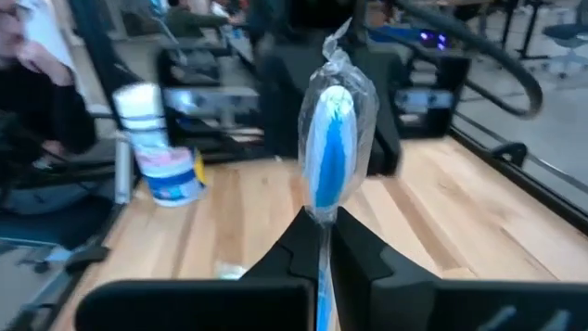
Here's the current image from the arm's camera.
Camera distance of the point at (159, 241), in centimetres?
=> ~49.1 cm
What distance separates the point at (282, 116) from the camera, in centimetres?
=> ~16.3 cm
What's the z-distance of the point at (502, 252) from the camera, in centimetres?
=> ~41.4 cm
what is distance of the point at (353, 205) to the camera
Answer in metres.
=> ~0.532 m
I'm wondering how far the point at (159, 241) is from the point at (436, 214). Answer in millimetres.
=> ~456 mm
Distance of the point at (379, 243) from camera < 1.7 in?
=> no
